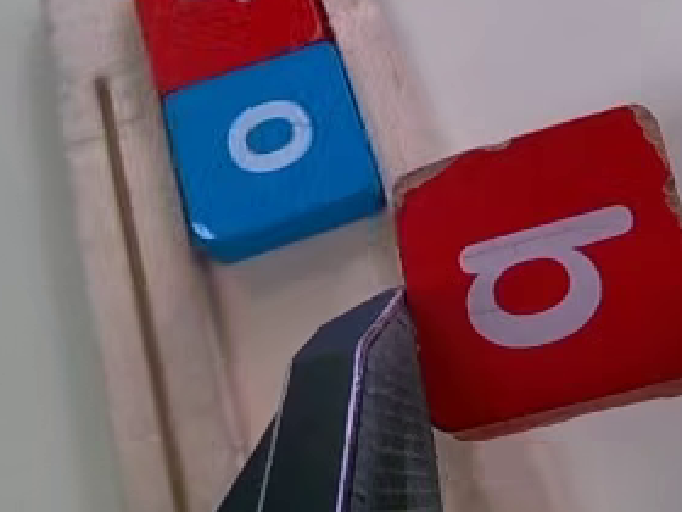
Prompt: Depth check: which is nearer the camera, the surface at [364, 393] or the surface at [249, 6]?
Response: In the depth comparison of the surface at [364, 393] and the surface at [249, 6], the closer one is the surface at [364, 393].

Prompt: From the camera's point of view, is the surface at [295, 225] more than 300 mm away? (yes/no)
Response: No

Prompt: What's farther from the viewpoint: the surface at [225, 264] or the surface at [522, 174]?
Response: Of the surface at [225, 264] and the surface at [522, 174], the one sitting further away is the surface at [225, 264].

Prompt: closest to cam between the surface at [186, 206] and the surface at [459, 342]?
Response: The nearer to the camera, of the surface at [186, 206] and the surface at [459, 342], is the surface at [459, 342].

Prompt: Find the distance between the surface at [186, 206] and the surface at [295, 225]. Answer in millimeters.
Response: A string stretched from the surface at [186, 206] to the surface at [295, 225] would measure 19 mm.

